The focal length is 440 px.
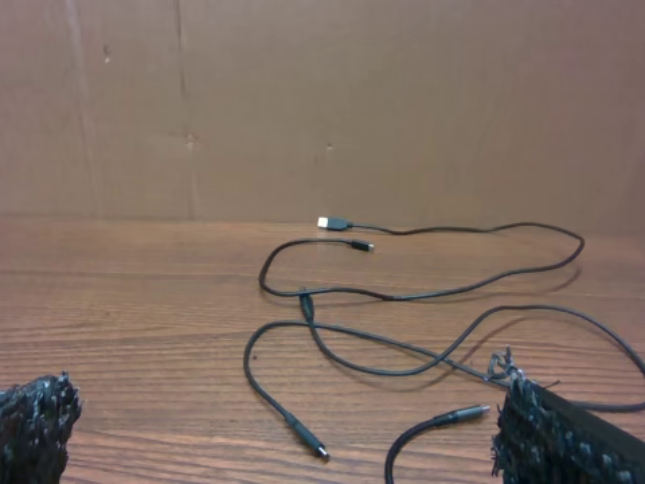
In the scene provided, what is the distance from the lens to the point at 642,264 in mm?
565

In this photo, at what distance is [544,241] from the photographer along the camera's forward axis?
61.5 centimetres

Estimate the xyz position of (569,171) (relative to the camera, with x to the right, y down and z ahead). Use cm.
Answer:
(33.3, -9.6, 61.2)

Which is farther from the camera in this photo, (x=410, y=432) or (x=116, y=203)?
(x=116, y=203)

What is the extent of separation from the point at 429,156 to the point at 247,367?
1.269 ft

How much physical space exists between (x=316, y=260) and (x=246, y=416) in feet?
0.823

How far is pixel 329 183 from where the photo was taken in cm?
61.6

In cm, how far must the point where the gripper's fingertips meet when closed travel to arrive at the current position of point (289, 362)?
28.6

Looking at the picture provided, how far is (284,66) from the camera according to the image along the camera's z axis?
1.806 ft

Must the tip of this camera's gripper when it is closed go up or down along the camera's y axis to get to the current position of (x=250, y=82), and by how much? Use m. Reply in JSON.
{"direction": "up", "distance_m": 0.241}

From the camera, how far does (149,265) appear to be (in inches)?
19.98

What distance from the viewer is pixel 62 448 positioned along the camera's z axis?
0.087 m

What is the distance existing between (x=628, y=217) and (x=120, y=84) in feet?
2.374

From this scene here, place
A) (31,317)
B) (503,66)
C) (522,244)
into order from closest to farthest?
(31,317)
(503,66)
(522,244)

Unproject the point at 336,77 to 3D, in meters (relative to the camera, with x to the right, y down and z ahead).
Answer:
(0.017, -0.210, 0.557)

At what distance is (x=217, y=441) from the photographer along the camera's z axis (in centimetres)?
29.6

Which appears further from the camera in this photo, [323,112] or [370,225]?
[370,225]

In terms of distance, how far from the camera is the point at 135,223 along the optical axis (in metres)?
0.614

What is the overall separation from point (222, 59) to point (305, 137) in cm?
14.6

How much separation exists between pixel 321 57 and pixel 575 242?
0.421m

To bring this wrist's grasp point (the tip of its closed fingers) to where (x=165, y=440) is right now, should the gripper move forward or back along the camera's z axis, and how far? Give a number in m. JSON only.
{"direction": "forward", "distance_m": 0.199}

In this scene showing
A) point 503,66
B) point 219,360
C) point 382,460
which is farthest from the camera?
point 503,66

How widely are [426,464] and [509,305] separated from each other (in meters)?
0.229

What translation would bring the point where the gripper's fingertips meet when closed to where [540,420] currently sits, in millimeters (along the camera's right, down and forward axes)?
(48, -1, -10)

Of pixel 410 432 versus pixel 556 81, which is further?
pixel 556 81

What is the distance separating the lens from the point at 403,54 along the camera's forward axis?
0.547 meters

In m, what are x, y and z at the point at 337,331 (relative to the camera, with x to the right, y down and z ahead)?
(0.014, 0.084, 0.413)
